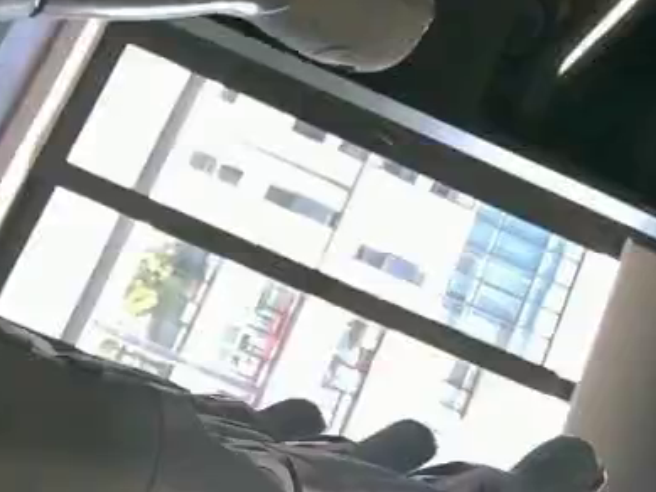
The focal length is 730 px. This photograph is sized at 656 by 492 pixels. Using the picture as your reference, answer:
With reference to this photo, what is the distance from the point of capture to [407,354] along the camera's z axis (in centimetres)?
289.9

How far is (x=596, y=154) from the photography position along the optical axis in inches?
13.57

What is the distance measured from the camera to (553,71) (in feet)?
1.135

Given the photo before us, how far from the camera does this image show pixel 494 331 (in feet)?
9.513

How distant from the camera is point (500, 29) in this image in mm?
347

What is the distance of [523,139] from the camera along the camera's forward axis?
0.346m

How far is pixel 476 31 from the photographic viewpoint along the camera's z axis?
1.139 ft

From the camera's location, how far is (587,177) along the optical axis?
34.5 centimetres

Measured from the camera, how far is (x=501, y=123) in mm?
346
